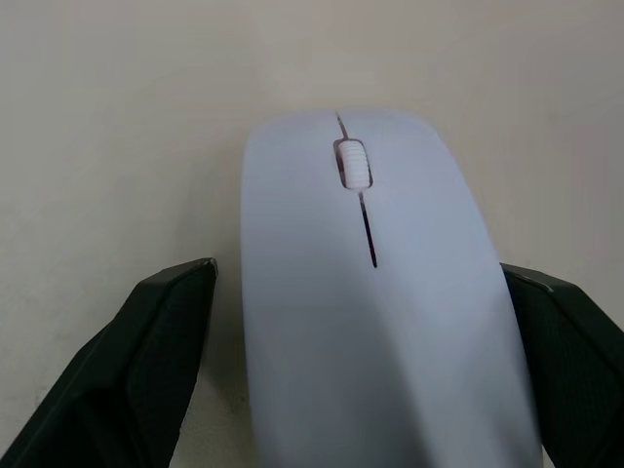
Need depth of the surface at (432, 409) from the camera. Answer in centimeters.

6.7 cm.

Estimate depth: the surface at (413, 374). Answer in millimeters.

69 mm.

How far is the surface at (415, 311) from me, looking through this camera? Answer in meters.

0.074 m.

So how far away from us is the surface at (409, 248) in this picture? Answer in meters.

0.082 m.

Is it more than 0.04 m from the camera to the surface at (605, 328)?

Yes.

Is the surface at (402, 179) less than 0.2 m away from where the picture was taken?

Yes.

